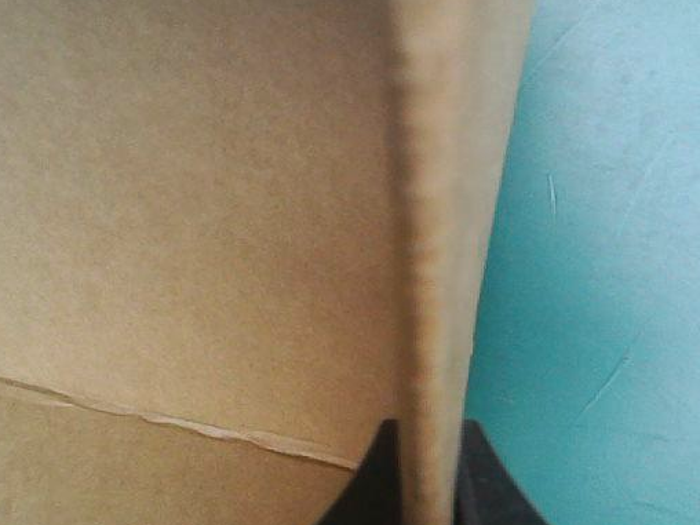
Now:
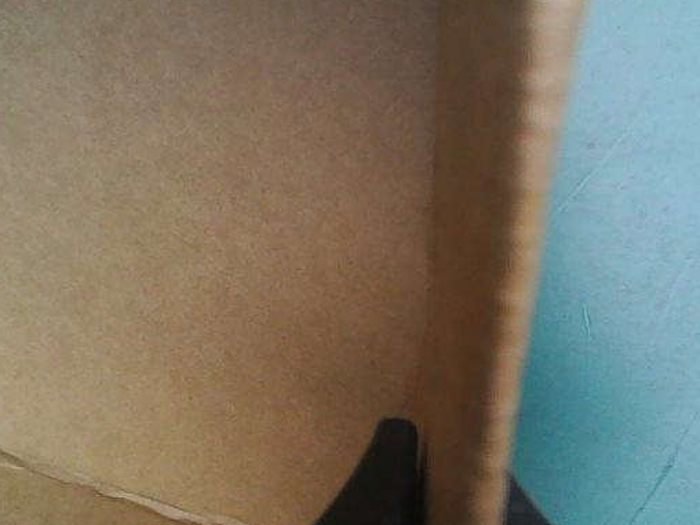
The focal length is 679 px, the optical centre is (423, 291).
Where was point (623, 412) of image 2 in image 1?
[582, 299]
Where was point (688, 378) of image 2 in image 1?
[656, 265]
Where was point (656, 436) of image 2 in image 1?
[615, 325]
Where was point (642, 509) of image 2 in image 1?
[593, 400]
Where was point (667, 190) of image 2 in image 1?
[655, 52]
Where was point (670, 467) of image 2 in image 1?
[626, 359]
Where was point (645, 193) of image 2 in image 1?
[630, 55]
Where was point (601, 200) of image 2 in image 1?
[580, 61]
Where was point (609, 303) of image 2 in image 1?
[578, 180]
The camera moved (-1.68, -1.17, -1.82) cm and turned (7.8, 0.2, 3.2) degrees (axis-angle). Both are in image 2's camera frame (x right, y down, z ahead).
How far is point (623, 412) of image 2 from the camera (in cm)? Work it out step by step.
Same point in image 1: (582, 299)
Lens distortion: small
Without the rotation = (582, 299) rotated by (-7.8, -0.2, -3.2) degrees = (584, 383)
Shift in x = 584 − 623 = -39 px
Pixels from centre = 584 − 423 = 161 px
Depth = (focal length × move right − pixels from centre × move ahead) ÷ shift = (679 × (-1.68) − 161 × (-1.82)) ÷ (-39) = (-1140.72 − (-293.02)) ÷ (-39) = -847.7 ÷ (-39) = 21.7 cm
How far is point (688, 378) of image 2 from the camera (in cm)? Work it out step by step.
Same point in image 1: (656, 265)
Lens distortion: small
Without the rotation = (656, 265) rotated by (-7.8, -0.2, -3.2) degrees = (655, 345)
Shift in x = 655 − 688 = -33 px
Pixels from centre = 655 − 423 = 232 px
Depth = (focal length × move right − pixels from centre × move ahead) ÷ shift = (679 × (-1.68) − 232 × (-1.82)) ÷ (-33) = (-1140.72 − (-422.24)) ÷ (-33) = -718.48 ÷ (-33) = 21.8 cm
